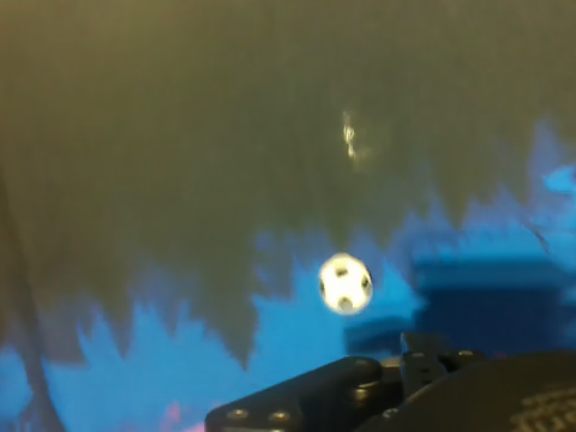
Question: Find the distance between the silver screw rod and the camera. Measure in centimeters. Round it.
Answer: The camera can't see the silver screw rod from here.

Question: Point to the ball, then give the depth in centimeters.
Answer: 346,285, 35 centimeters

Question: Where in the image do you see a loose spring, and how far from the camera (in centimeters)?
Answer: I can't tell, because I don't see any loose spring.

